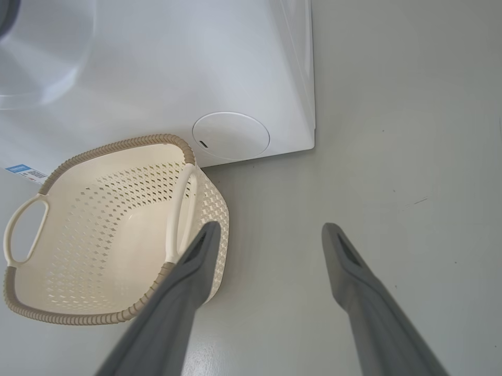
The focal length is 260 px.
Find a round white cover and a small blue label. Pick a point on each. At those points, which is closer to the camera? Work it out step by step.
Round white cover: pixel (230, 136), depth ≈ 34.7 cm
Small blue label: pixel (18, 168), depth ≈ 45.5 cm
Comparison: 34.7 < 45.5
Answer: round white cover
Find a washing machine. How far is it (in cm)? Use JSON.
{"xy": [137, 79], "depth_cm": 26.5}
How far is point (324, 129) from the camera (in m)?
0.398
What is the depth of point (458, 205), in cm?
28.7
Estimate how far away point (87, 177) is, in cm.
39.5
